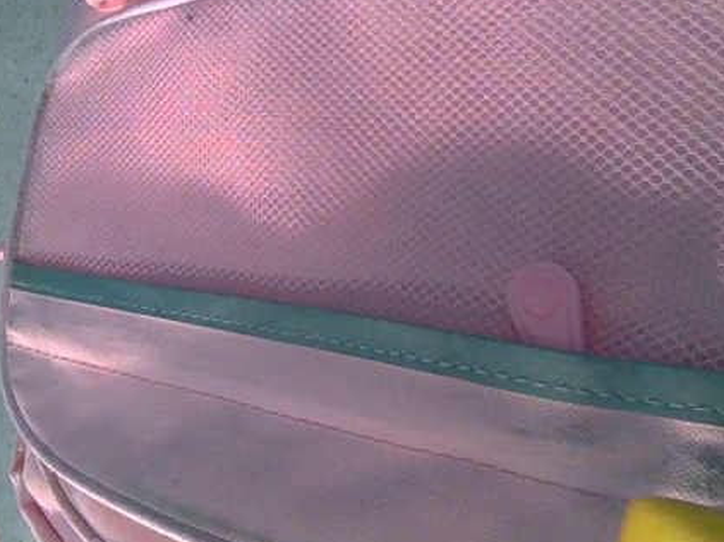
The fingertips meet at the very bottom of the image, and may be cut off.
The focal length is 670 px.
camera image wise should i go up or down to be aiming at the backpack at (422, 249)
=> up
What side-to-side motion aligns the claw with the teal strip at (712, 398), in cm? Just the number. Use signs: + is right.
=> 7.0
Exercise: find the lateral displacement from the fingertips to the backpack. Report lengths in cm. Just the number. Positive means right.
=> 2.7
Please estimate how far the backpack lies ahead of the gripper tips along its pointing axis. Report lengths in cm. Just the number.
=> 7.0
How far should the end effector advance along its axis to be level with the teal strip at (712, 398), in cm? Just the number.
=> 2.6
